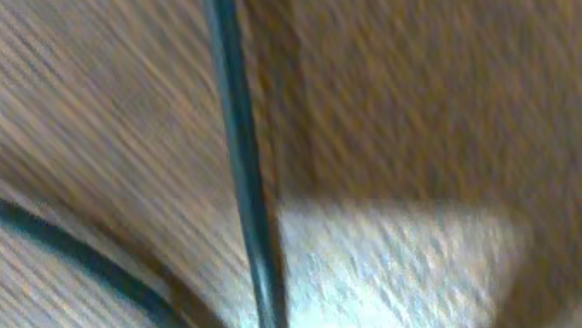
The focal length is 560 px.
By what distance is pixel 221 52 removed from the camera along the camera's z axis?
78 millimetres

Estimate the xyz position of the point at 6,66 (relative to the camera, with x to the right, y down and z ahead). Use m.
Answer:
(-0.040, -0.014, 0.082)

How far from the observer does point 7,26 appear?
0.080 meters

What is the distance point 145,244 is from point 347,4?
4.8cm

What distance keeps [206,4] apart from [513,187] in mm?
51

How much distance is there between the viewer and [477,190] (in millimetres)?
82

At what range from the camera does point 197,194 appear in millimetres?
87

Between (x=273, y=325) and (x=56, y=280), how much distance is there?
1.43 inches

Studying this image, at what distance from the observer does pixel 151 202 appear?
0.088 meters

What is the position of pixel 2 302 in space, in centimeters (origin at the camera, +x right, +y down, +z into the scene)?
(-4.8, 2.3, 9.6)

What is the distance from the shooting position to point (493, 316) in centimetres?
8.9

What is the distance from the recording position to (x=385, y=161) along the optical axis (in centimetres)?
8.2

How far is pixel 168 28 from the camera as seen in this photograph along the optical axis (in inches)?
3.10

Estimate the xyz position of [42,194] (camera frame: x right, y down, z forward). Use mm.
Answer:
(-38, 5, 89)

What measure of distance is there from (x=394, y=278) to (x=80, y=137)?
2.08 inches

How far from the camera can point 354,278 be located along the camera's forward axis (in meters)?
0.089

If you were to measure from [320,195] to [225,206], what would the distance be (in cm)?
1.5
